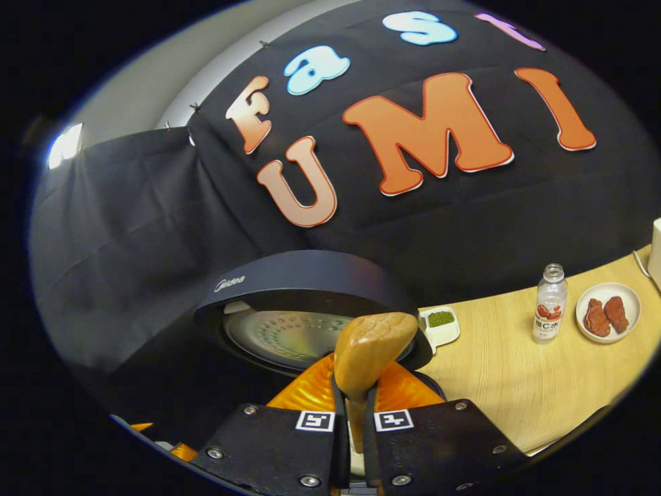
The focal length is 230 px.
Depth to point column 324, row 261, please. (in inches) The depth is 5.1in.
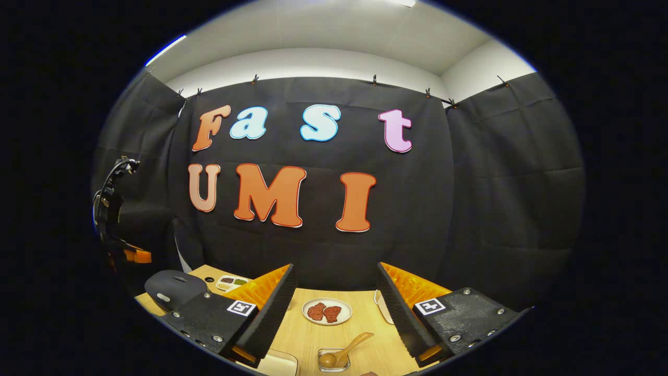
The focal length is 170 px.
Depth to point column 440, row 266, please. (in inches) The depth is 29.2in.
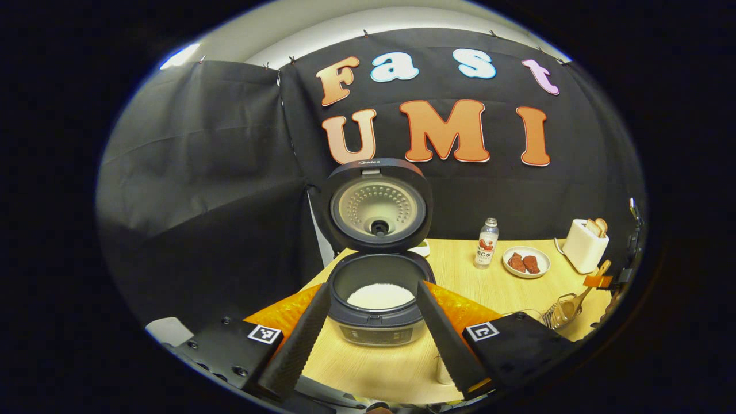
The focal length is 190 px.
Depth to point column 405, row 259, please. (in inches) The depth is 16.5in.
